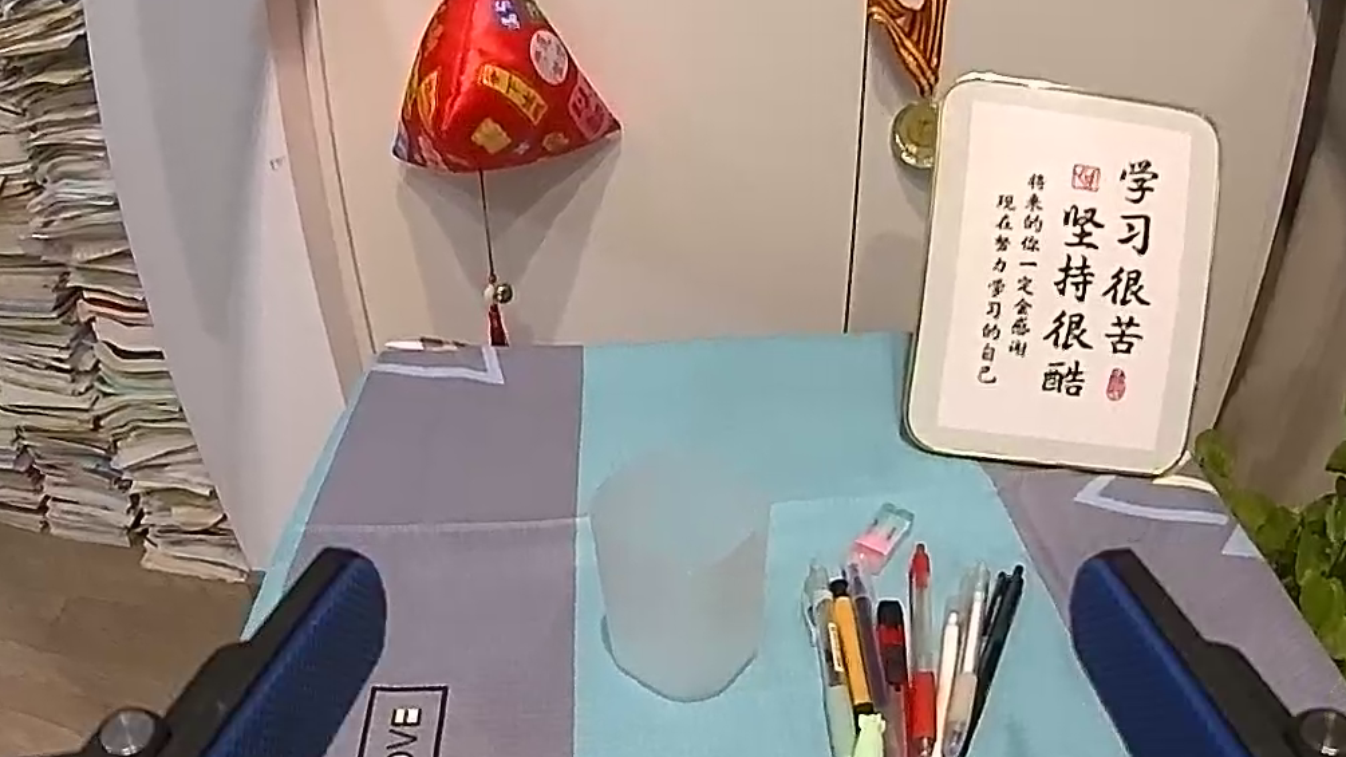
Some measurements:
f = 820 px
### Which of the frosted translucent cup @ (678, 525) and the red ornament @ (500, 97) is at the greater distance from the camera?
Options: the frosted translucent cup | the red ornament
the red ornament

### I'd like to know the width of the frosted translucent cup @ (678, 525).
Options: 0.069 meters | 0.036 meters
0.069 meters

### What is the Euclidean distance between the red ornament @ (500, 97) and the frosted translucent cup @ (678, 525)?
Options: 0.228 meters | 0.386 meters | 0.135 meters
0.386 meters

